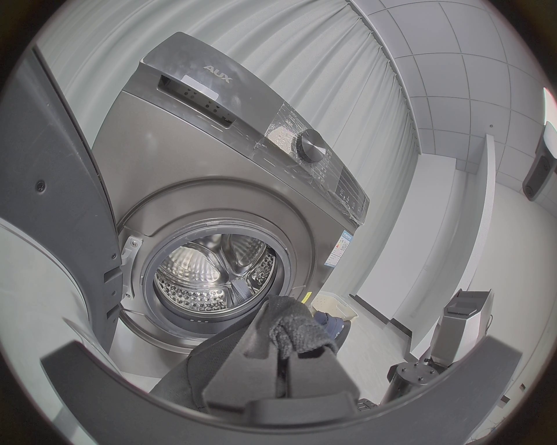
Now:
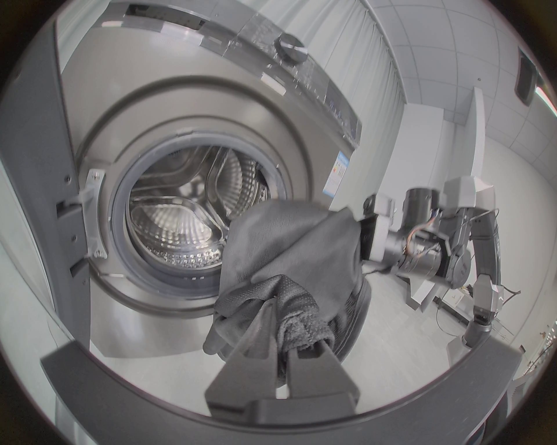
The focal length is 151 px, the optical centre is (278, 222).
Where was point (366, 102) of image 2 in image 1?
[381, 158]
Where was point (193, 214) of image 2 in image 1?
[207, 259]
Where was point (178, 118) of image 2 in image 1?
[208, 210]
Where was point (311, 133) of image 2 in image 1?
[319, 220]
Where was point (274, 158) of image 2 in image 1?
[284, 241]
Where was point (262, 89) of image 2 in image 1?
[281, 189]
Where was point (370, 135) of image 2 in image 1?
[382, 189]
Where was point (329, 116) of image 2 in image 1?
[338, 203]
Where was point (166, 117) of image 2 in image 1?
[198, 208]
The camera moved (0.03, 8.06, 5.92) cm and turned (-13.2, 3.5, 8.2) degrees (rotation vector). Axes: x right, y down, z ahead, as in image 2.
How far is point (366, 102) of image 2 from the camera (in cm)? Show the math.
Match in image 1: (381, 158)
Lens distortion: too large to triangulate
Depth by eye ≈ 106.7 cm
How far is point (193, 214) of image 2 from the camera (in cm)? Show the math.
Match in image 1: (207, 259)
Lens distortion: too large to triangulate
Depth by eye ≈ 48.1 cm
